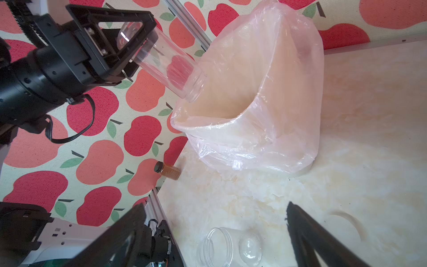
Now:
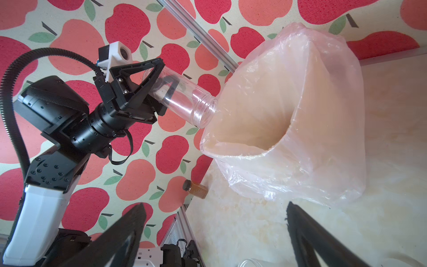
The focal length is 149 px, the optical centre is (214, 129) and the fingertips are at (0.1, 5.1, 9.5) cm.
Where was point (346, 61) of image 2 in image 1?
[312, 40]
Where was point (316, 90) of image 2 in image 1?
[283, 61]
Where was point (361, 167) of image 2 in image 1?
[316, 138]
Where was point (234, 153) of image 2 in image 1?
[204, 124]
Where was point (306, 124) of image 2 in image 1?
[273, 93]
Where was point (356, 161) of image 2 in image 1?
[312, 130]
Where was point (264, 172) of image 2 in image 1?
[232, 143]
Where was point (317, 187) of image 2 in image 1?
[279, 151]
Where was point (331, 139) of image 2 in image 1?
[294, 110]
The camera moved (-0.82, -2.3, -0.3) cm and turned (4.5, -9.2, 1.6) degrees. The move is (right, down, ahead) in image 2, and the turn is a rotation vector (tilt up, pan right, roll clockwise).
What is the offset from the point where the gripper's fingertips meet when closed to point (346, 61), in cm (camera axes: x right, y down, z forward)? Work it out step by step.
In image 1: (312, 40)
Lens distortion: small
Without the rotation = (312, 40) rotated by (-4.5, 9.2, -1.6) degrees = (342, 42)
Shift in y = 42 - 61 = -19 px
Pixels from centre = 42 - 129 = -87 px
Depth = (focal length * move down - pixels from centre * move ahead) / shift = (149 * (-2.3) - (-87) * (-0.3)) / (-19) = (-342.7 - 26.1) / (-19) = -368.8 / (-19) = 19.4 cm
Right of the camera ~ 17.2 cm
Down from the camera ~ -8.2 cm
From the fingertips = (right, down, depth) - fingertips = (17.2, -8.2, 19.4) - (0.1, 5.1, 9.5) = (17.1, -13.3, 9.9) cm
Is that point where the fingertips would close? no
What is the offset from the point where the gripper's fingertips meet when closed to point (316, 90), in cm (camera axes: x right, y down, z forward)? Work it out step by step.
In image 1: (283, 61)
Lens distortion: small, but non-square pixels can throw off triangulation
Estimated depth ~ 17.8 cm
Right of the camera ~ 12.1 cm
Down from the camera ~ -4.3 cm
From the fingertips = (right, down, depth) - fingertips = (12.1, -4.3, 17.8) - (0.1, 5.1, 9.5) = (12.0, -9.4, 8.3) cm
Is that point where the fingertips would close? no
